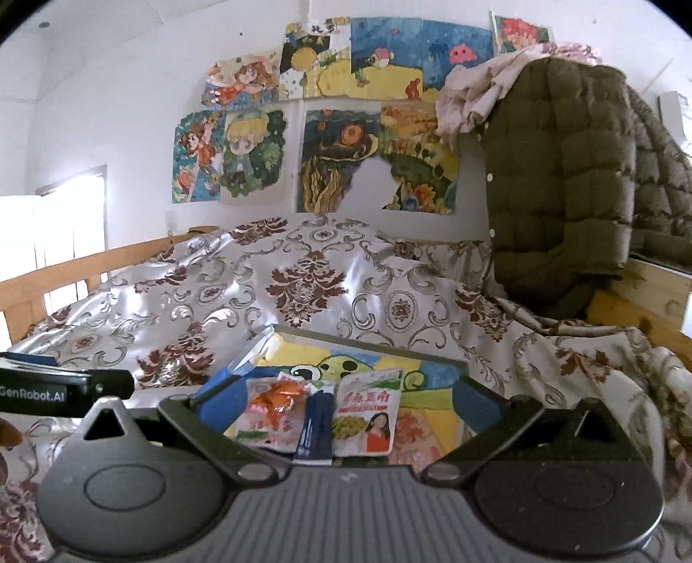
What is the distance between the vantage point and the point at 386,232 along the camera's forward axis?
103.6 cm

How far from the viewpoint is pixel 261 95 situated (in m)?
0.950

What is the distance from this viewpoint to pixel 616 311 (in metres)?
0.394

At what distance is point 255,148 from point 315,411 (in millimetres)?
965

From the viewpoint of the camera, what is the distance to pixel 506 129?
1.977 ft

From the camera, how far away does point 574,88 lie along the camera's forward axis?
1.382 ft

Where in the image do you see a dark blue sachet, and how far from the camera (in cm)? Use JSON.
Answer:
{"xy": [316, 425], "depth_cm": 39.2}

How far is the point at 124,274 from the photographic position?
630 millimetres

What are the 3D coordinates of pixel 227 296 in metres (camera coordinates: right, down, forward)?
(-0.246, -0.010, 0.607)

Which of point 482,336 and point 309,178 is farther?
point 309,178

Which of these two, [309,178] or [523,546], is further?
[309,178]

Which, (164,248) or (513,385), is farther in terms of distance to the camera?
(164,248)

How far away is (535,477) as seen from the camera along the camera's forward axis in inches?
1.87

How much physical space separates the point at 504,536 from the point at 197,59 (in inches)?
59.89

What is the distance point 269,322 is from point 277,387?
18.4 centimetres

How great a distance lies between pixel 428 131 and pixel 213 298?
0.822 meters

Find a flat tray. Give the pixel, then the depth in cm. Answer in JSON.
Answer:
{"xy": [303, 338], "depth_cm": 56.4}

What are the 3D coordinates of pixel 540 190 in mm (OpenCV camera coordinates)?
(392, -228, 552)

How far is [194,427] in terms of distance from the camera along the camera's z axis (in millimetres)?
68

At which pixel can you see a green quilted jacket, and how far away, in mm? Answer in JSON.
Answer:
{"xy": [562, 195], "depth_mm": 506}

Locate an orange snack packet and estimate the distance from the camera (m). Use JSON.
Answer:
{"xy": [273, 412], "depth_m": 0.390}
